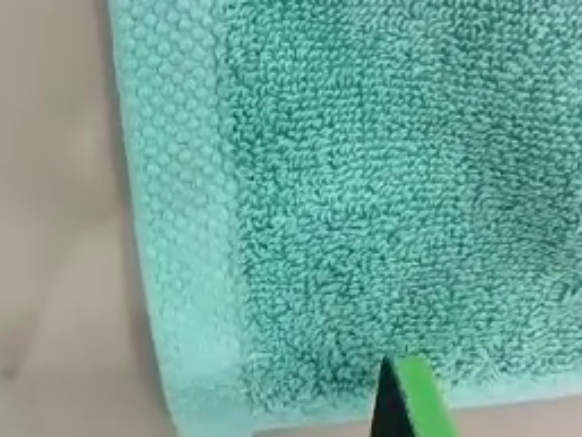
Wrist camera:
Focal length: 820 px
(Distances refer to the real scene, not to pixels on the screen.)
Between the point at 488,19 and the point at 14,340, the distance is 0.10m.
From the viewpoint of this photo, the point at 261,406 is 0.16m away.
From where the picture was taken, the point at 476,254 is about 0.16m away.
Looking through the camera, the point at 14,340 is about 0.15m away.
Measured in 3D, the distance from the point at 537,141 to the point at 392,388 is 0.05m.
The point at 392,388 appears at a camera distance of 0.13m.
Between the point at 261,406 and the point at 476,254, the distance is 0.05m.
